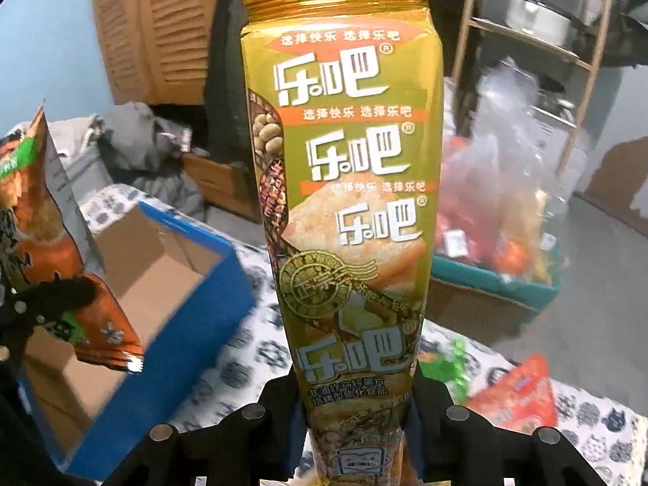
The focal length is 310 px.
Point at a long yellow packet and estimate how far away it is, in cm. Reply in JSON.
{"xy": [342, 60], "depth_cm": 4.8}
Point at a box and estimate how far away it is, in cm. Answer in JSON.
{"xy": [177, 280], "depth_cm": 41.9}
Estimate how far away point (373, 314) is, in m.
0.072
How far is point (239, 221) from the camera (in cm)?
102.9
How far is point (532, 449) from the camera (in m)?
0.062
